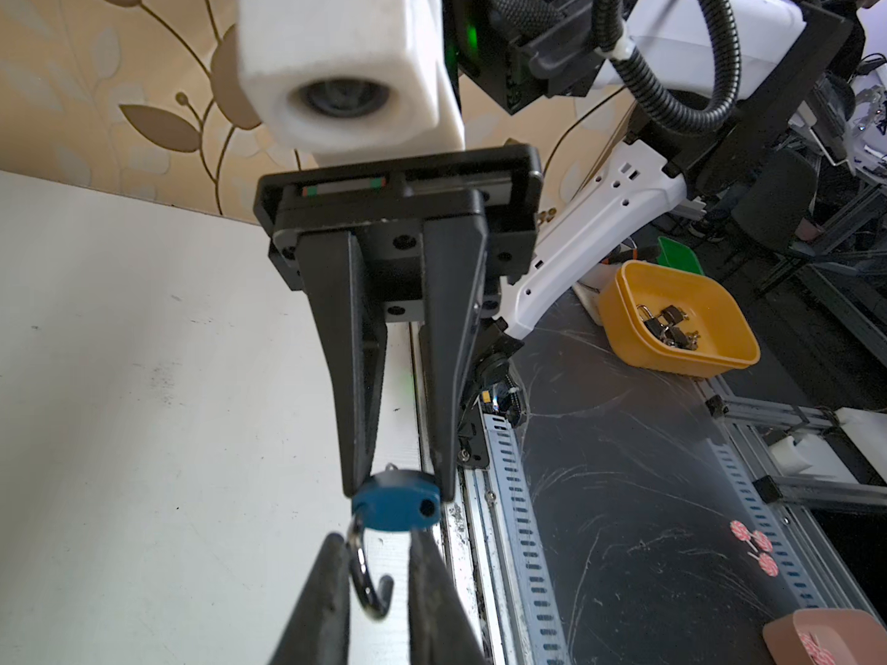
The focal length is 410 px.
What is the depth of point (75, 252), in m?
0.525
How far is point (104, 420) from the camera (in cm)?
40.9
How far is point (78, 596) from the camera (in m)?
0.323
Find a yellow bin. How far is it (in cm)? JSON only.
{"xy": [656, 286], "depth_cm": 73.1}
